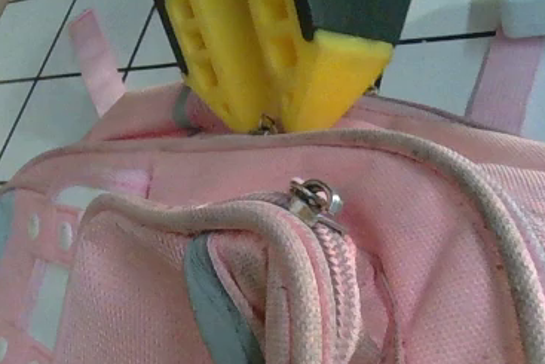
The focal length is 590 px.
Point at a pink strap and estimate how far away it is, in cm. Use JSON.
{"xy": [94, 52], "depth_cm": 46.5}
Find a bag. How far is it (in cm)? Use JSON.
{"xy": [513, 312], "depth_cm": 10.7}
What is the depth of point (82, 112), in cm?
44.2
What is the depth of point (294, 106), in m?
0.182
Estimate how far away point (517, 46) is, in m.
0.305
